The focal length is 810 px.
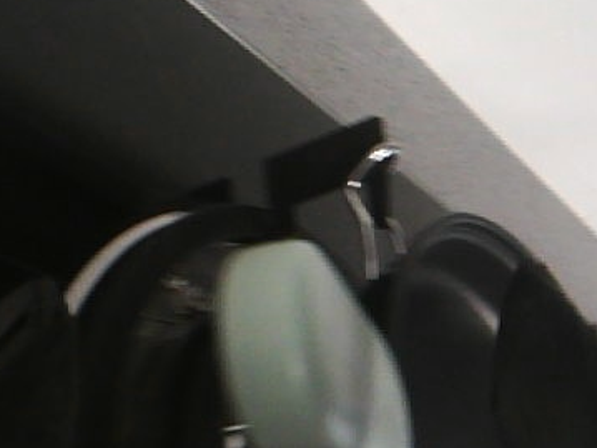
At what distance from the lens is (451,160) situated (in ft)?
1.623

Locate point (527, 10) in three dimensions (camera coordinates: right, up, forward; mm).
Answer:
(127, 118, 444)

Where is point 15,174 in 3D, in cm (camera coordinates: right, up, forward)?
(-8.0, 1.4, 23.2)

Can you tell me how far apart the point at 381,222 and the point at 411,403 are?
5.6 centimetres

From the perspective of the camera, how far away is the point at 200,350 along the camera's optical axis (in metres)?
0.237

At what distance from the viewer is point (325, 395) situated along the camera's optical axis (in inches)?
6.66

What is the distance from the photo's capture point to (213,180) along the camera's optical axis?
30.4 cm

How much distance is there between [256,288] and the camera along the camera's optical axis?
0.578ft

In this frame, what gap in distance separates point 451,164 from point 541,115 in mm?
83

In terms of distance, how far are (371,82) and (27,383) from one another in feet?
1.195

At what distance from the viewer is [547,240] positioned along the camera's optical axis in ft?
1.942

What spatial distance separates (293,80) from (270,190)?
93mm

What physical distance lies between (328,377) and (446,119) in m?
0.359

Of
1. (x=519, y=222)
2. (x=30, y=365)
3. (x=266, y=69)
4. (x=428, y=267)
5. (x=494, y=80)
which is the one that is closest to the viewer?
(x=30, y=365)

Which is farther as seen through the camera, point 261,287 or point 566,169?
point 566,169

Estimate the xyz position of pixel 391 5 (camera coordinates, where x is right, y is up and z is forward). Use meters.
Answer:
(0.052, 0.122, 0.450)

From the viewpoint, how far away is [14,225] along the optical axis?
0.227 metres

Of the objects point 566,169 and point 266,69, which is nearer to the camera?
point 266,69

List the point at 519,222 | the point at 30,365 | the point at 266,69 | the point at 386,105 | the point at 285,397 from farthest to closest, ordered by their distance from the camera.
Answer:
the point at 519,222, the point at 386,105, the point at 266,69, the point at 285,397, the point at 30,365

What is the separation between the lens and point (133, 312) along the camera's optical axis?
227 mm

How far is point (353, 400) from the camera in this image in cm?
17.6

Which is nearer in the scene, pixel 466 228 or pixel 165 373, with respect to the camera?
pixel 165 373

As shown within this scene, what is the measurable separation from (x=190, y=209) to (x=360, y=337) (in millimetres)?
117
